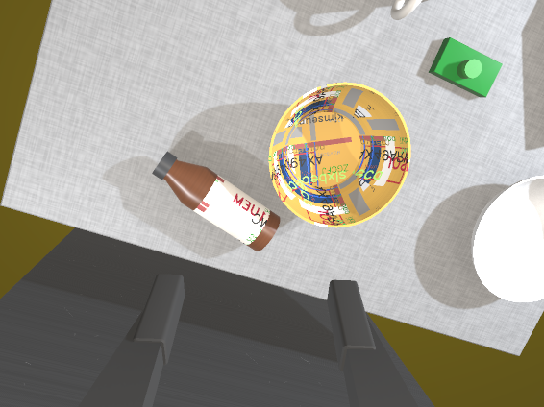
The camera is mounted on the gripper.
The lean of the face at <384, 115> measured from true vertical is 20°.
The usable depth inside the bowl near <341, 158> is 6 cm.
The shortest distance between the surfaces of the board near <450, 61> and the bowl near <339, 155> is 9 cm.
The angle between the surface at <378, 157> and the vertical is 29°.
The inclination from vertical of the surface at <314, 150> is 90°.
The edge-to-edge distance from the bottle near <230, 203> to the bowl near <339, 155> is 3 cm.
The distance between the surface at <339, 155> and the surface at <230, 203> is 15 cm.
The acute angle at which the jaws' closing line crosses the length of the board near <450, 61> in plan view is 20°.
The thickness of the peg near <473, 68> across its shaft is 2 cm.
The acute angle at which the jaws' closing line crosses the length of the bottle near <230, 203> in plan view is 34°.
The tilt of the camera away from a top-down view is 17°.
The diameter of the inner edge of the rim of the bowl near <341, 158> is 15 cm.
